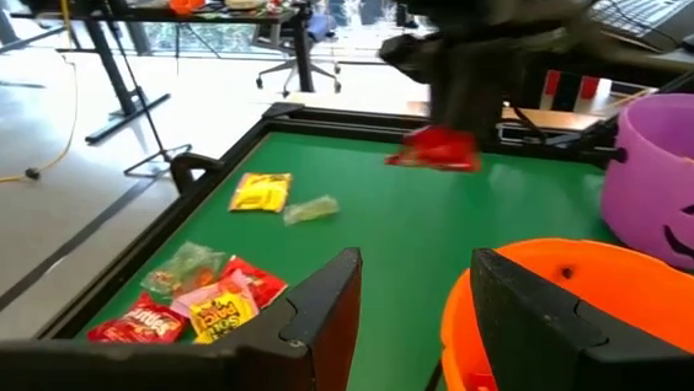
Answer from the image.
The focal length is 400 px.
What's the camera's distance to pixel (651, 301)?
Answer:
around 9.7 inches
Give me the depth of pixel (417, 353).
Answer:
around 13.6 inches
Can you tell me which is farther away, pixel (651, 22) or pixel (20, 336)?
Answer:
pixel (20, 336)
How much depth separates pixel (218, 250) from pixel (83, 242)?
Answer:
around 53.4 inches
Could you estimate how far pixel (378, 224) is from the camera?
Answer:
around 19.3 inches
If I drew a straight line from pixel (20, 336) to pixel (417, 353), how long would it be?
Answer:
around 65.5 inches
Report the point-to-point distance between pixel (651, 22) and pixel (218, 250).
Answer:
around 37.2 inches
